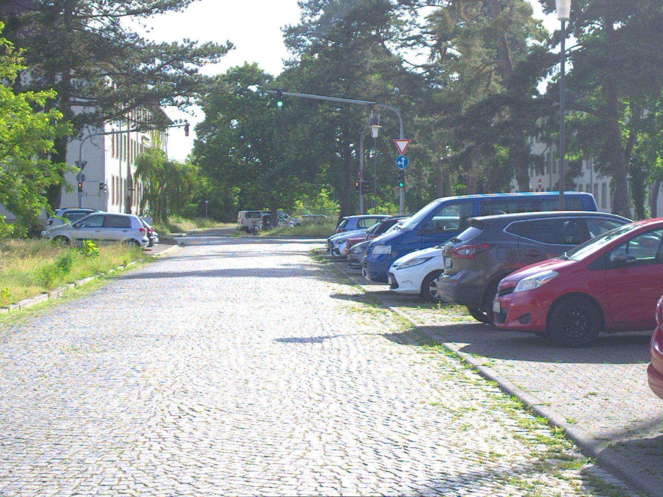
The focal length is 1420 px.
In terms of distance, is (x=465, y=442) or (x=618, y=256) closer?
(x=465, y=442)

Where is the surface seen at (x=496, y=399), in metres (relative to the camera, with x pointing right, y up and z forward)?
(1.39, -1.26, 11.96)

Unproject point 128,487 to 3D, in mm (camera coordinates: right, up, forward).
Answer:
(-1070, -1252, 7483)

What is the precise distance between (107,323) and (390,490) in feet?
38.2

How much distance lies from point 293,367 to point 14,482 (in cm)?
602

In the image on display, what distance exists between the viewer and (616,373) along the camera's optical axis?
1372 cm

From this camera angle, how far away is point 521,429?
10.5m

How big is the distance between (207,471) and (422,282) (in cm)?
1748

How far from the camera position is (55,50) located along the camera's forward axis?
2650 inches

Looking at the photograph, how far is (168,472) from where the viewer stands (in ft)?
26.6

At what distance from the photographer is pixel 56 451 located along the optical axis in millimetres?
8774

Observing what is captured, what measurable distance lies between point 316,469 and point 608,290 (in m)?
8.74

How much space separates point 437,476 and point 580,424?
2666 millimetres

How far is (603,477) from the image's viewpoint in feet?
28.4

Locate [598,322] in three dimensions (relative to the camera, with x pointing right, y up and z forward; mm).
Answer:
(3078, -840, 16353)

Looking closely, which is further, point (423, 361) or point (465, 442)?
point (423, 361)

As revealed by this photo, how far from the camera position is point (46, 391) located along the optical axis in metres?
11.7

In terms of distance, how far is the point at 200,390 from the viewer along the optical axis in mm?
11719

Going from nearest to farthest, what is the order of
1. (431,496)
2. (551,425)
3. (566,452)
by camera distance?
(431,496) → (566,452) → (551,425)

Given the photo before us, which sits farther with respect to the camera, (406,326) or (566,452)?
(406,326)

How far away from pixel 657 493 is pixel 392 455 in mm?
1626

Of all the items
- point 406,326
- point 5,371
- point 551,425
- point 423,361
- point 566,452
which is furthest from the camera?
point 406,326

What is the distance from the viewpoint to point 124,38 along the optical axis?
228ft
